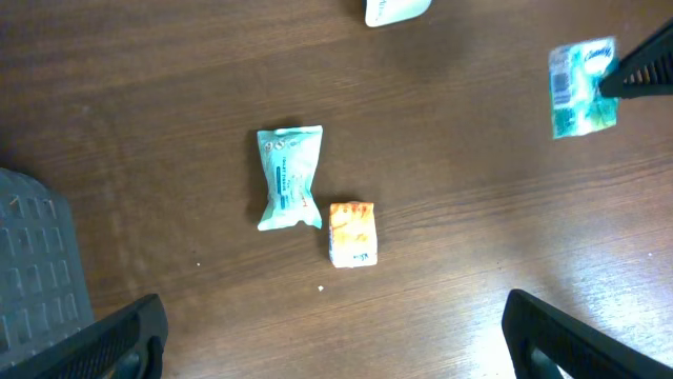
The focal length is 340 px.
Q1. Suppose the picture is reflected across a vertical line. Would the teal pouch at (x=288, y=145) then sit to the left or right of the green packet at (x=583, y=61)?
A) left
B) right
A1. B

Q2. Suppose the teal pouch is dragged straight away from the green packet at (x=583, y=61). Which way does it move in the camera's view, left or right?
A) right
B) left
A2. B

Q3. Suppose the wrist-camera picture is spun 180 degrees. Of the teal pouch or the green packet at (x=583, y=61), which ends up closer to the image's bottom?
A) the teal pouch
B) the green packet
A3. B

